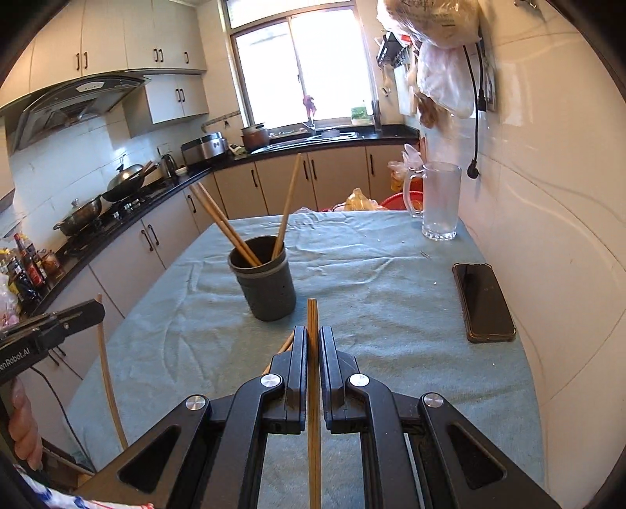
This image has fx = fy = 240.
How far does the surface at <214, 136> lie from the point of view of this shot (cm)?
around 148.9 centimetres
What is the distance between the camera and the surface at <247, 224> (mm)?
around 651 millimetres
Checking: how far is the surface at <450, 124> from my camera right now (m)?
around 0.644 metres
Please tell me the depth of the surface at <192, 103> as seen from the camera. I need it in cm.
around 152.0 centimetres
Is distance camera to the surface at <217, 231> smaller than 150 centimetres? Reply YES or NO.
YES
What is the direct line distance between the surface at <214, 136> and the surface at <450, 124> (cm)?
around 156.0 centimetres
